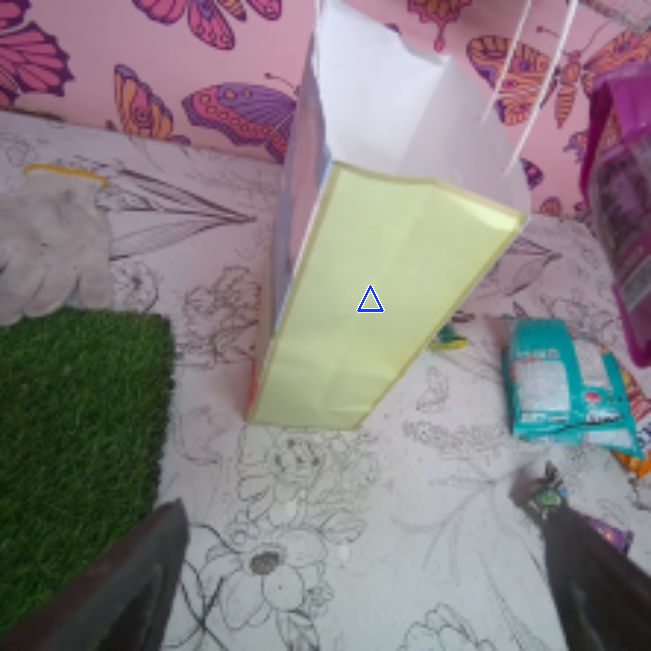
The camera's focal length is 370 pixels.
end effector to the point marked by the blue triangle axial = 14 centimetres
